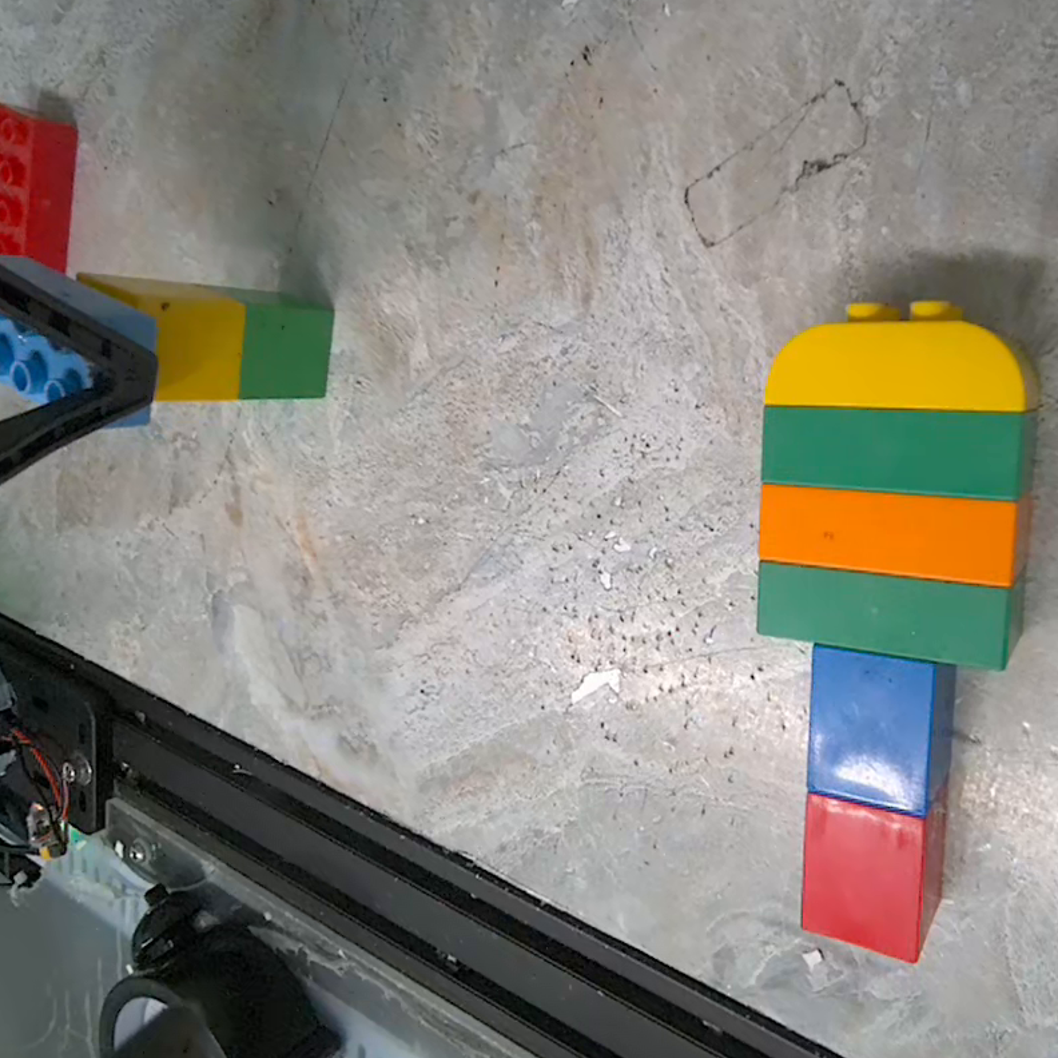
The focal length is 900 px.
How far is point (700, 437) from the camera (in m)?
0.28
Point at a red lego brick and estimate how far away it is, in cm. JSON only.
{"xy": [871, 854], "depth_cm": 23.8}
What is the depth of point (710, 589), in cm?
28.3
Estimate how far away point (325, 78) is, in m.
0.33
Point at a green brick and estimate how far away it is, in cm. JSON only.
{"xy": [889, 615], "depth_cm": 22.6}
